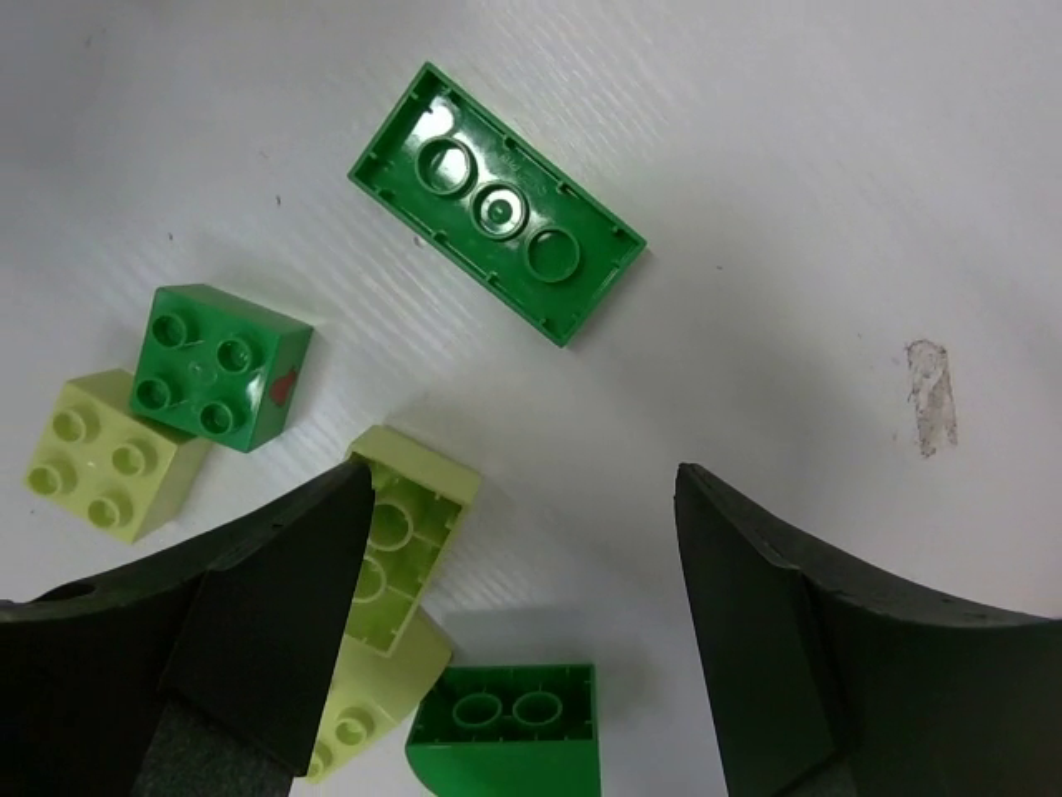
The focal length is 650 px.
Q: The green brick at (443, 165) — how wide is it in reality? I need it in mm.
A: Around 31 mm, I'd say.
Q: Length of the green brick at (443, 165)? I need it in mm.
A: Probably 63 mm.
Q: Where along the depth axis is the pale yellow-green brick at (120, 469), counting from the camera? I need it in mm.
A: I'd estimate 156 mm.
